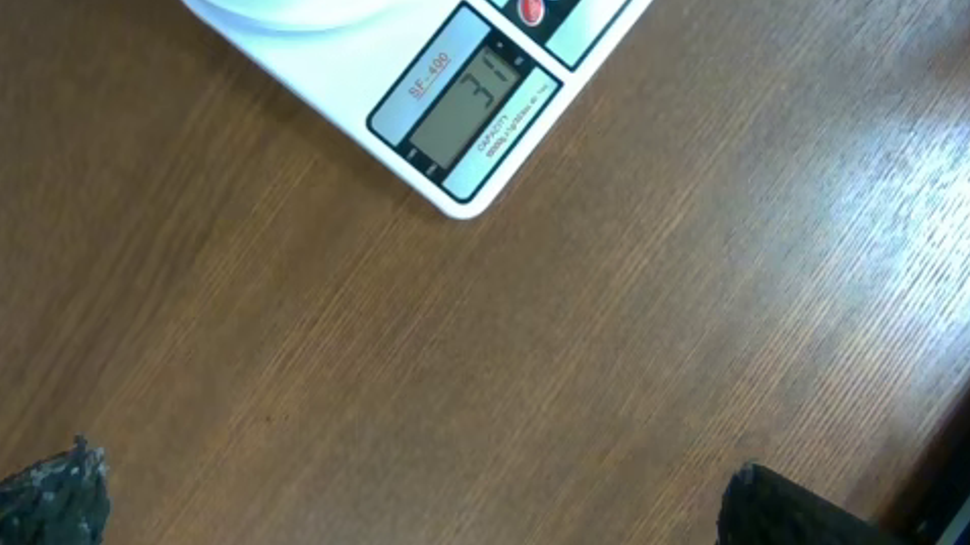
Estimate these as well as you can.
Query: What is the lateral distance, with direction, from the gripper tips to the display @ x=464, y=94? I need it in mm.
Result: Measured sideways from the fingers, the position of the display @ x=464, y=94 is 18 millimeters right.
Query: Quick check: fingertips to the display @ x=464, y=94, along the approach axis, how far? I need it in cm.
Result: For the fingertips to be even with the display @ x=464, y=94, the arm must advance 21.1 centimeters.
